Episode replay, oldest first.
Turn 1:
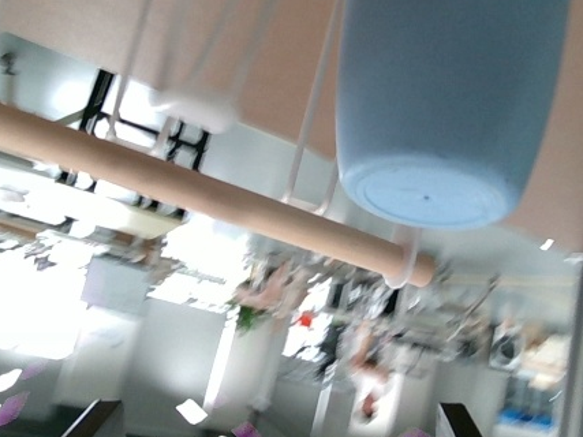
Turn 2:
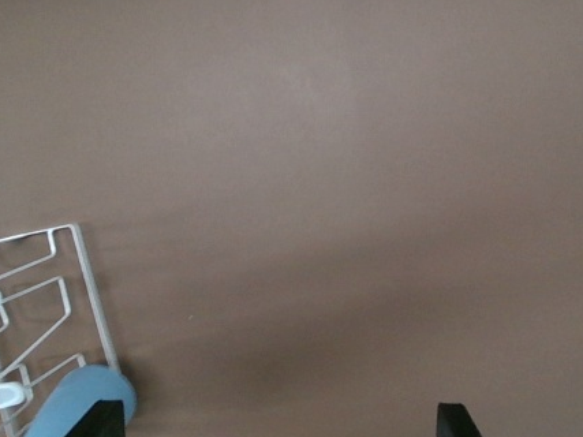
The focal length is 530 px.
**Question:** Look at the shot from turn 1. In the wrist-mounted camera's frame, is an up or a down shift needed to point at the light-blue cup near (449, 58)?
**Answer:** Up

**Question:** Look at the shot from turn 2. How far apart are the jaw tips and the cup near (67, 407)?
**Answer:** 40.0 cm

